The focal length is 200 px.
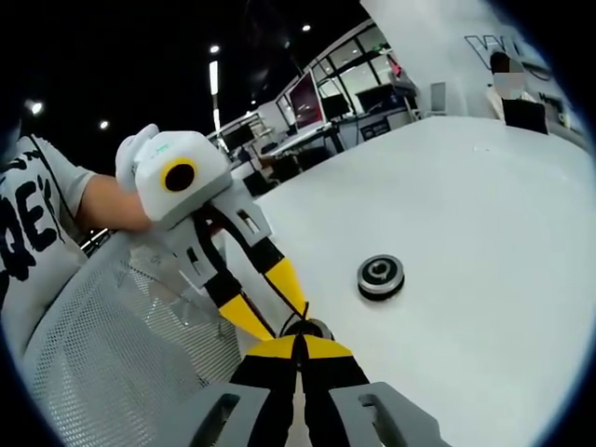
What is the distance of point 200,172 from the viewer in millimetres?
124

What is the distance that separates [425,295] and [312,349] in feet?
0.36

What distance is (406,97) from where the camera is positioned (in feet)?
5.32

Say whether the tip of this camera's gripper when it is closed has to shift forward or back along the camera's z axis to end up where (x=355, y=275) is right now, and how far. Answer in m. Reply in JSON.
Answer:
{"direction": "forward", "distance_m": 0.065}

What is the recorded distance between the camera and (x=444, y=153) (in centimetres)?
32.1

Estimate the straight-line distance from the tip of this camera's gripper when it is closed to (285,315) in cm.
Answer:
6.6

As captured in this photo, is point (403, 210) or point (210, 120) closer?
point (403, 210)

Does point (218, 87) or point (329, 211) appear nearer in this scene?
point (329, 211)

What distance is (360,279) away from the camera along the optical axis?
0.521 ft

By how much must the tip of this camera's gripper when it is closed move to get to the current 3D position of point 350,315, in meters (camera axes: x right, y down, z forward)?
(0.040, 0.004, 0.031)

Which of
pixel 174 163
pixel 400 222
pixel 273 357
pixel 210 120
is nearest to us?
pixel 273 357

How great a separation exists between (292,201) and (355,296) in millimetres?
303

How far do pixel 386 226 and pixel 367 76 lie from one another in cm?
382.1

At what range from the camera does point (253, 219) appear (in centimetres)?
15.2

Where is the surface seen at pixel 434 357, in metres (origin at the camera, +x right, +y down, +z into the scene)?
(0.093, 0.081, 0.093)

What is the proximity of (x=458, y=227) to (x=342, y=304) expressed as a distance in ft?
0.51

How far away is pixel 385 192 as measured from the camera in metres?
0.29

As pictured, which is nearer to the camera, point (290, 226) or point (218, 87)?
point (290, 226)

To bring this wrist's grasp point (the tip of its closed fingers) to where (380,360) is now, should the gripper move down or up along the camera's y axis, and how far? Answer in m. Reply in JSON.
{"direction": "down", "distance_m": 0.026}

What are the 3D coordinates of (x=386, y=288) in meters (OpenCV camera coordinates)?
(0.069, 0.039, 0.140)

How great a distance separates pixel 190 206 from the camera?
0.14 meters

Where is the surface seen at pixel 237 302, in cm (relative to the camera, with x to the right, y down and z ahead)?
(-4.3, 4.5, 12.8)

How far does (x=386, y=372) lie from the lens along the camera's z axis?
10.3 centimetres

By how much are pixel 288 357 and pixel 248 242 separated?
9.0 cm

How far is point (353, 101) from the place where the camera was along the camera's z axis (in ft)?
10.21

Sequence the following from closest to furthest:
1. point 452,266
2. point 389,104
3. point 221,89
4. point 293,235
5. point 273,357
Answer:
point 273,357
point 452,266
point 293,235
point 389,104
point 221,89

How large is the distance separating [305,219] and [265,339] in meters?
0.24
